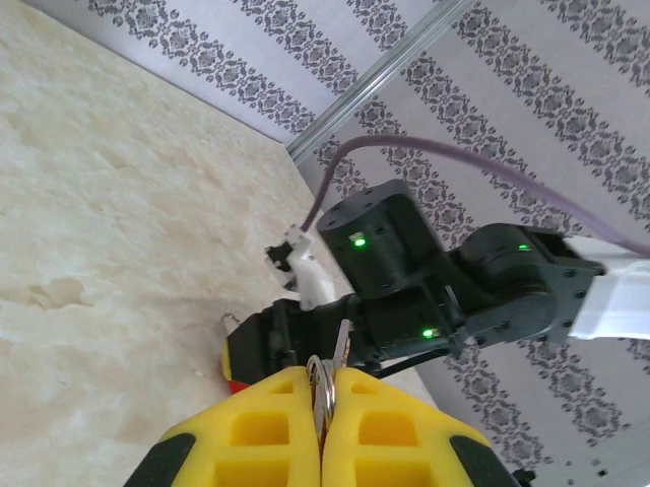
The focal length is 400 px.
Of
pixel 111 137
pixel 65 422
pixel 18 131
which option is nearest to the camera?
pixel 65 422

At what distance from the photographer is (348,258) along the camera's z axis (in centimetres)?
26.7

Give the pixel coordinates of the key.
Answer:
(338, 349)

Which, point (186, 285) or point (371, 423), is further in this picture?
point (186, 285)

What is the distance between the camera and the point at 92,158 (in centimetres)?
41.5

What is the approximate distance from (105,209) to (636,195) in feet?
2.54

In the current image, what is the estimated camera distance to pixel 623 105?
2.187ft

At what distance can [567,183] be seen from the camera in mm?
696

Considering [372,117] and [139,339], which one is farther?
[372,117]

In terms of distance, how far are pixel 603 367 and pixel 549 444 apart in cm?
15.8

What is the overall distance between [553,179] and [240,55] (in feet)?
1.97

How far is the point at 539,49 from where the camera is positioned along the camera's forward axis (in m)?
0.74

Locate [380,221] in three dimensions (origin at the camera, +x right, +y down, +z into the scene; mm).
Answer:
(40, -16, 257)

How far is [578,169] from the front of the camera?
0.69m

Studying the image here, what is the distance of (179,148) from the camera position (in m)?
0.57

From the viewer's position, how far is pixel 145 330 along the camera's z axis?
336 millimetres

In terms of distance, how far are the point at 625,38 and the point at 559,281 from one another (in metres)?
0.68

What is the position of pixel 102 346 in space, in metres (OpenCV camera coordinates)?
(-0.162, 0.075, 0.297)
